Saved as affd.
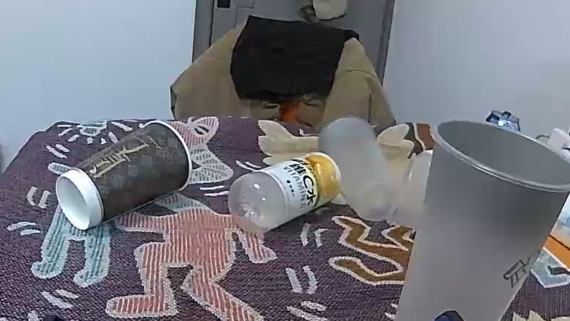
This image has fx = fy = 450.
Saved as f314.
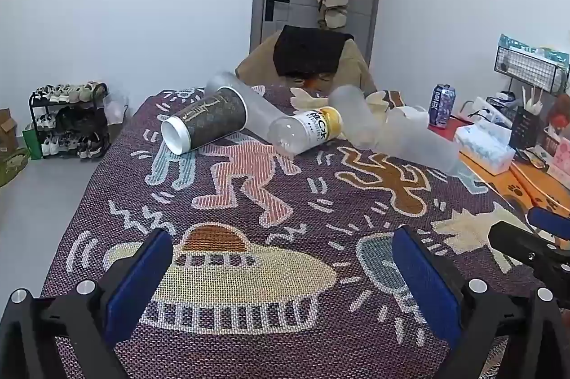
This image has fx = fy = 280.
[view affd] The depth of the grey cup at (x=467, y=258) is 19.9 cm.
